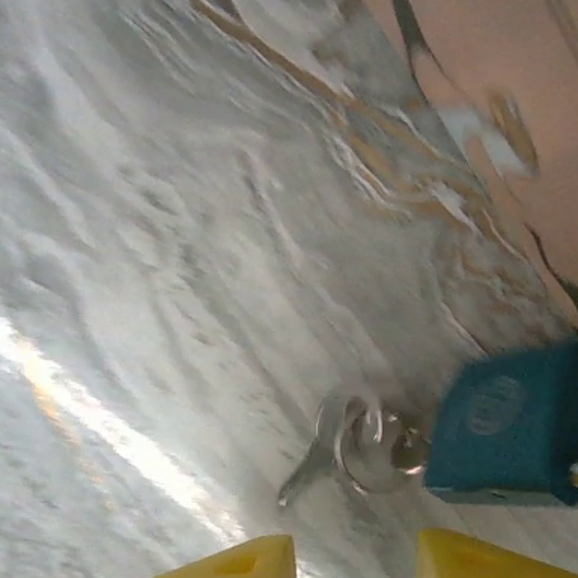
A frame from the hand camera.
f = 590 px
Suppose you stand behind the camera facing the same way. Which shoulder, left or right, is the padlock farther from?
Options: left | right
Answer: left
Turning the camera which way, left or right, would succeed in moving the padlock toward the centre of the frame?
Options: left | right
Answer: right
